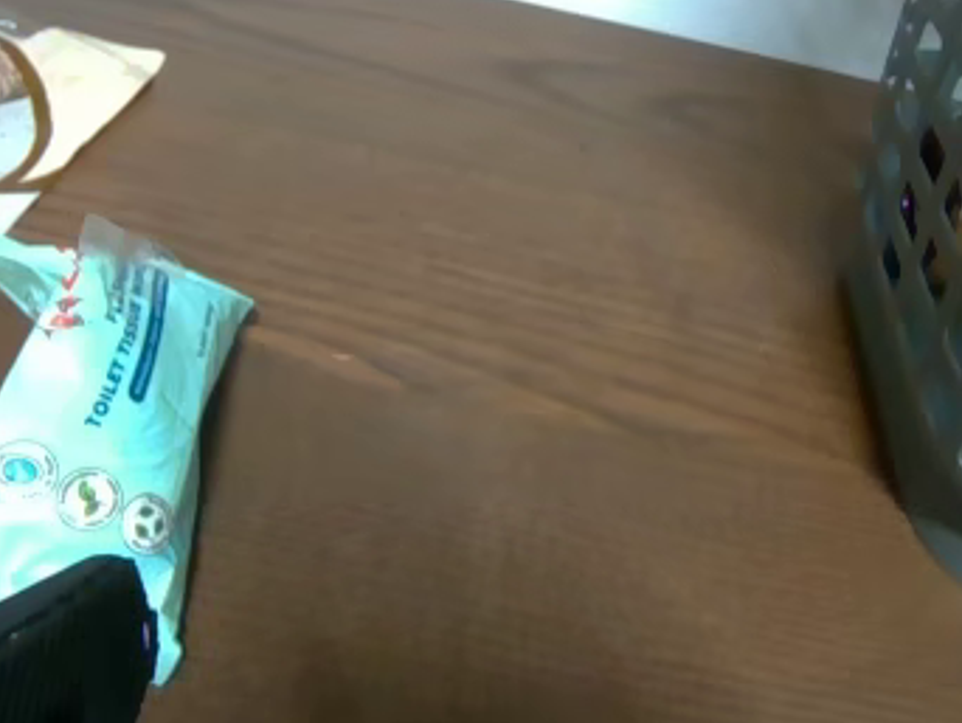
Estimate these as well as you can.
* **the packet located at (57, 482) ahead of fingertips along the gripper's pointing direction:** 9.5 cm
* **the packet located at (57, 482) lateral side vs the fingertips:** left
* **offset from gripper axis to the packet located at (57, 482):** left 12.0 cm; down 5.8 cm
